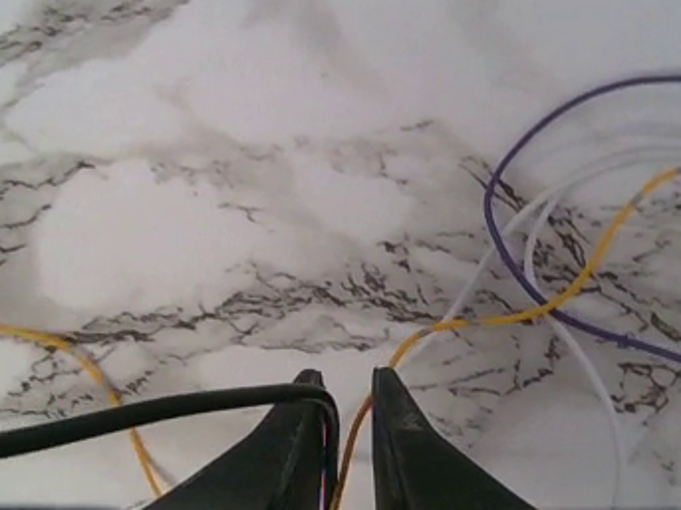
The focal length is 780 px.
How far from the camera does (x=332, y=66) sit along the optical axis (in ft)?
0.706

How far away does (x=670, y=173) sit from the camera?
0.192 metres

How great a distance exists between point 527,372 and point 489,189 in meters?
0.047

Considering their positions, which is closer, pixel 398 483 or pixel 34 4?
pixel 398 483

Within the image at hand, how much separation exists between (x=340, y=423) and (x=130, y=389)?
5.8 centimetres

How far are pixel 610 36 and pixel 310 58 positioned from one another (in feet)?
0.260

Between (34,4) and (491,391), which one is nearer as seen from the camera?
(491,391)

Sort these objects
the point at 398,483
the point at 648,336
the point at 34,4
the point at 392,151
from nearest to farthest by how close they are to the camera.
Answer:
the point at 398,483
the point at 648,336
the point at 392,151
the point at 34,4

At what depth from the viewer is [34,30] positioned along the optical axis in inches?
9.28

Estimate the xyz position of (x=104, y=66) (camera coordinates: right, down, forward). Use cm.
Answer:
(-6.8, -5.4, 22.9)

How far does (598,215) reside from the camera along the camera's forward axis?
193mm

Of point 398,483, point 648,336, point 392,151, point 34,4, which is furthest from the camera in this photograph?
point 34,4

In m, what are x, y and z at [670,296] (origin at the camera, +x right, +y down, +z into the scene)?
(0.080, 0.010, 0.186)

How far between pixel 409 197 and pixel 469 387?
5.1cm

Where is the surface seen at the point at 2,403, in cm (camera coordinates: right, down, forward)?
(-9.3, 4.1, 21.4)

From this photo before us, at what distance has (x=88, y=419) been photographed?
208 mm

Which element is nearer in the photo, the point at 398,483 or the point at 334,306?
the point at 398,483

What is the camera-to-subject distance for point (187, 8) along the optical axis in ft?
0.746

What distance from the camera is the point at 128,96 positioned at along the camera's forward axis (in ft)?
0.740

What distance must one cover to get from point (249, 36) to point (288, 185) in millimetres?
45

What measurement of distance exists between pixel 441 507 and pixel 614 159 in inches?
5.41

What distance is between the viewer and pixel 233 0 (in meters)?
0.225

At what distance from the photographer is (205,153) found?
21.7cm
